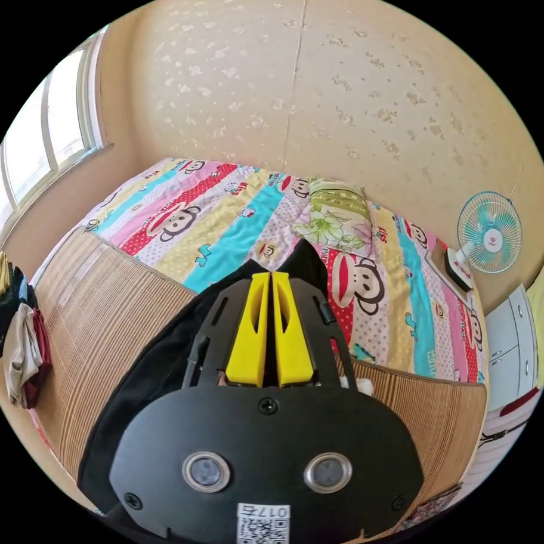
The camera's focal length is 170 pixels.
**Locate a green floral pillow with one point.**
(x=333, y=215)

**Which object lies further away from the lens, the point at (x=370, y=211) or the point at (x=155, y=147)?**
The point at (x=155, y=147).

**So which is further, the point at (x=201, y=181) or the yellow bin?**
I can't see the yellow bin here.

